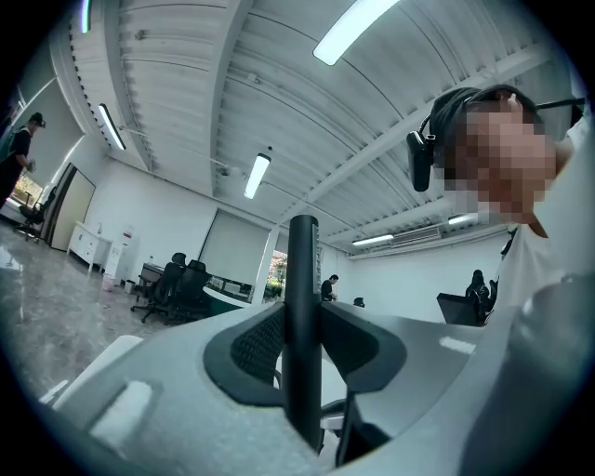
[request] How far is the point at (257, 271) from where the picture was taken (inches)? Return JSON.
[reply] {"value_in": 137.7}
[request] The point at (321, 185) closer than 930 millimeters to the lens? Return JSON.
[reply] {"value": false}
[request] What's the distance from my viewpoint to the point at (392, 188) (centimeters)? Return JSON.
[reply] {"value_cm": 195.5}
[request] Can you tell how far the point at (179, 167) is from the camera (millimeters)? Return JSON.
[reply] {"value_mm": 2347}
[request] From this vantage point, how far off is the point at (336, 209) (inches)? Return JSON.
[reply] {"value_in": 115.8}
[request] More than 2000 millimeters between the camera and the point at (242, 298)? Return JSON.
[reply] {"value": true}
